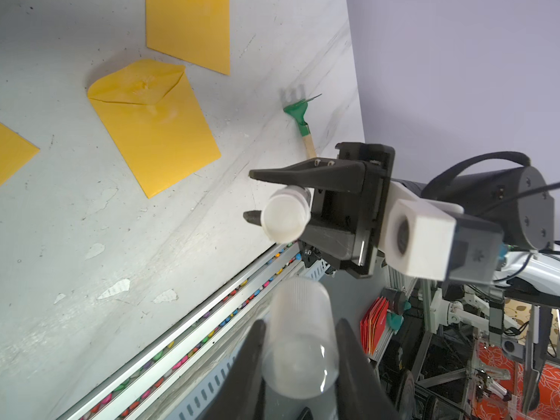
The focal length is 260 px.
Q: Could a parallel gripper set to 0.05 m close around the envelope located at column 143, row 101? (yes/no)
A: No.
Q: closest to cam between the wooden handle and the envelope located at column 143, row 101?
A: The envelope.
